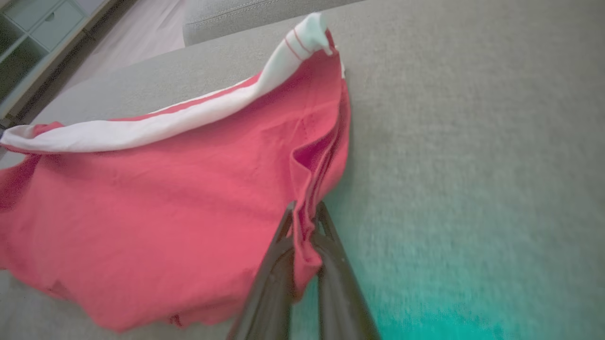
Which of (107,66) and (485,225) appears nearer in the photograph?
(485,225)

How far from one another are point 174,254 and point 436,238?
0.381 feet

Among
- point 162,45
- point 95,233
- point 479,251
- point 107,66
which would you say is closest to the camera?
point 479,251

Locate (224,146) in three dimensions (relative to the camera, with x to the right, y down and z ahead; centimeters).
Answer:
(-4.6, -2.5, 13.6)

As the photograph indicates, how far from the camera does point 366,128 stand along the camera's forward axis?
125mm

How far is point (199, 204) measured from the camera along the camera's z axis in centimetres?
12.0

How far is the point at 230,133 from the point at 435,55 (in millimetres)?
130

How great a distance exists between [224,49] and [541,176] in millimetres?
274

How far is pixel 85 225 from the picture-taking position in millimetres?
134

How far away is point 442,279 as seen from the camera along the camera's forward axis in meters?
0.084

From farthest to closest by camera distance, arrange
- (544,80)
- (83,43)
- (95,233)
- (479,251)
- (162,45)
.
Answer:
(83,43), (162,45), (95,233), (544,80), (479,251)

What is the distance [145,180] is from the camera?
138 millimetres

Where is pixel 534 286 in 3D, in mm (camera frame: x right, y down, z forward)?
(78, 33, 75)

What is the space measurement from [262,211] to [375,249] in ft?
0.170

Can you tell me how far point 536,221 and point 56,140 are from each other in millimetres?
282

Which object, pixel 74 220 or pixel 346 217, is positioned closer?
pixel 346 217

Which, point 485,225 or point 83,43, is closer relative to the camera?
point 485,225

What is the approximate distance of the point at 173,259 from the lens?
0.109 m

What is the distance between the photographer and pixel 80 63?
179.9 centimetres

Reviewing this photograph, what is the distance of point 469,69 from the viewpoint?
0.401 ft

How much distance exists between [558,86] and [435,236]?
9.6 centimetres

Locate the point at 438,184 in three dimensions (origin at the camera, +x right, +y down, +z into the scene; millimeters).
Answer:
(58, -2, 99)

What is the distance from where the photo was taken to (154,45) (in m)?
1.396
